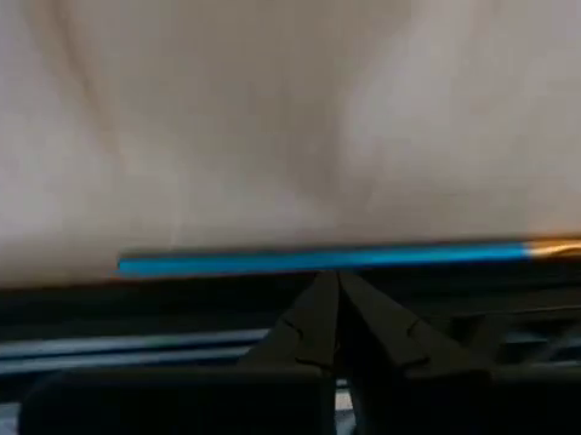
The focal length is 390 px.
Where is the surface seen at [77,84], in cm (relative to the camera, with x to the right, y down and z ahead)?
(-4.6, -2.9, 8.5)

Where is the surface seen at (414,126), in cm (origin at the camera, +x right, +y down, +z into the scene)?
(3.2, -2.3, 9.9)

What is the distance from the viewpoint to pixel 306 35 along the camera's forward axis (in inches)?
3.14

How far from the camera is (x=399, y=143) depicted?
10.3 centimetres

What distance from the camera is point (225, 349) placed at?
0.132 m

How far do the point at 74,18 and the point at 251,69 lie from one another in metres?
0.035

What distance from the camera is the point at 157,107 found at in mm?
90

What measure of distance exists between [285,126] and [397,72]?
29 millimetres

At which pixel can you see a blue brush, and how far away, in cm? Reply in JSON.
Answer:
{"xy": [319, 258], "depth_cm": 13.6}

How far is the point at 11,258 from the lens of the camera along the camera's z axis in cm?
12.6

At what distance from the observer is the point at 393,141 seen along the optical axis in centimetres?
10.2

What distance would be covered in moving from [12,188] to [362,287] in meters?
0.096

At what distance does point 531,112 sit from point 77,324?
5.92 inches

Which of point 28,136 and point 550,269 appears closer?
point 28,136

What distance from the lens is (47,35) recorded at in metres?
0.077

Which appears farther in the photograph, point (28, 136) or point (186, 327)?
point (186, 327)

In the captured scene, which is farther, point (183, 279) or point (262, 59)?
point (183, 279)

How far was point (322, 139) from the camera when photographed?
0.101 metres
